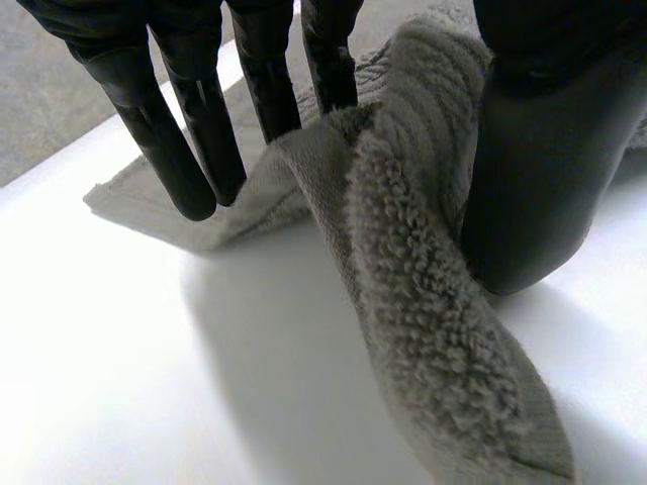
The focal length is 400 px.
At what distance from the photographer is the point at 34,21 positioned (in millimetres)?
518

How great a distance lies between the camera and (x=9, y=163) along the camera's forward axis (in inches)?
21.93

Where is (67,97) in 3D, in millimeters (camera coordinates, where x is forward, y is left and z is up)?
(564, 369, 213)

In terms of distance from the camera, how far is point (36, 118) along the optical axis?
1.822 ft

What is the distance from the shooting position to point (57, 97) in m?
0.558

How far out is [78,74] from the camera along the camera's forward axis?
1.842 feet

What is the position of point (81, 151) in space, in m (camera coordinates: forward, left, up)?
(0.541, 0.334, 0.131)

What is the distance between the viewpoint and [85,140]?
56.5 centimetres

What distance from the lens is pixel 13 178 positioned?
564 mm

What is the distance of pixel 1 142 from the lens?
1.789 ft

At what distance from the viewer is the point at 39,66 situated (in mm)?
537
